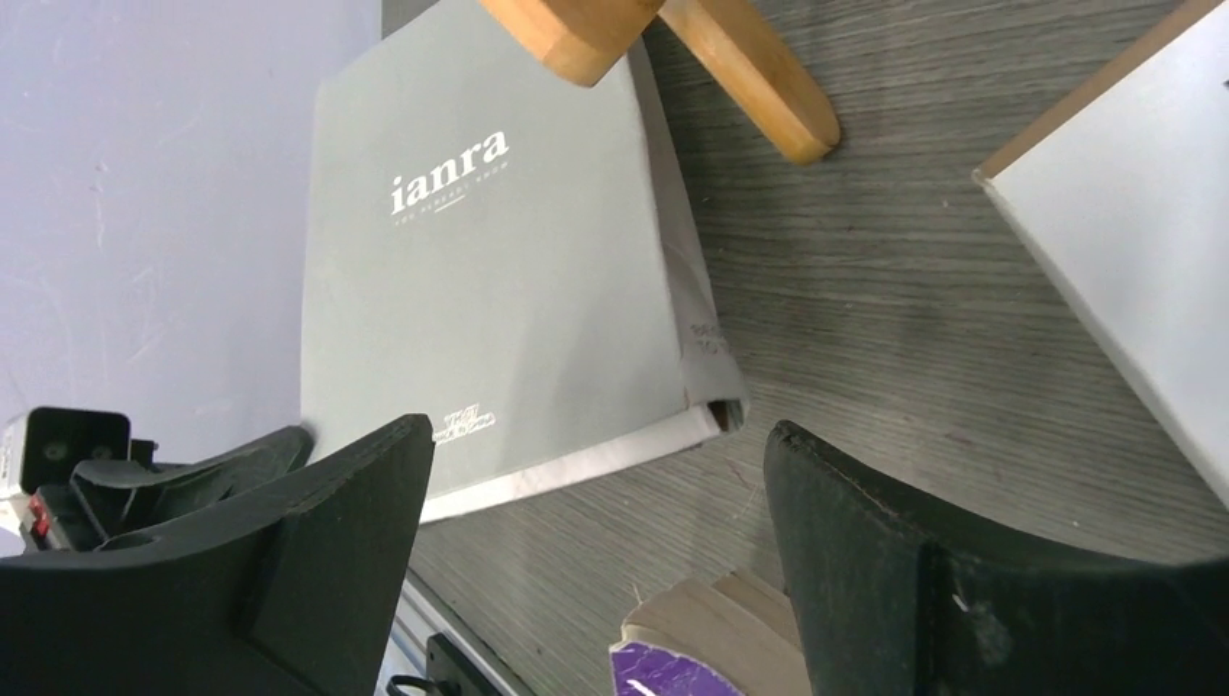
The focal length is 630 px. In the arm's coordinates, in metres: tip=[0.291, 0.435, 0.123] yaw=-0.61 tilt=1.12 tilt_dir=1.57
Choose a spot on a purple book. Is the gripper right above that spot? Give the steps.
Purple book: at (638, 663)
Spot straight below the gripper: (665, 421)
Error right in the image ≈ -0.016 m
Error up in the image ≈ -0.073 m
Image right, in the arm's axes = (cos(yaw), sin(yaw)) = (cos(-0.61), sin(-0.61)) = (0.820, -0.573)
Image up, in the arm's axes = (-sin(yaw), cos(yaw)) = (0.573, 0.820)
Move = error right · image right + error up · image up = -0.016 · (0.820, -0.573) + (-0.073) · (0.573, 0.820) = (-0.055, -0.051) m
Target = tip + move = (0.291, 0.435) + (-0.055, -0.051) = (0.236, 0.384) m
Length of the move = √((-0.055)² + (-0.051)²) = 0.075 m
Lined up (within 0.02 m)? 0.075 ≥ 0.02, so no
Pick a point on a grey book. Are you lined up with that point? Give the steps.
Grey book: at (509, 315)
Spot straight below the gripper: (665, 421)
Error right in the image ≈ -0.058 m
Error up in the image ≈ 0.029 m
Image right, in the arm's axes = (cos(yaw), sin(yaw)) = (cos(-0.61), sin(-0.61)) = (0.820, -0.573)
Image up, in the arm's axes = (-sin(yaw), cos(yaw)) = (0.573, 0.820)
Move = error right · image right + error up · image up = -0.058 · (0.820, -0.573) + 0.029 · (0.573, 0.820) = (-0.031, 0.057) m
Target = tip + move = (0.291, 0.435) + (-0.031, 0.057) = (0.260, 0.492) m
Length of the move = √((-0.031)² + 0.057²) = 0.065 m
Lined up (within 0.02 m)? 0.065 ≥ 0.02, so no
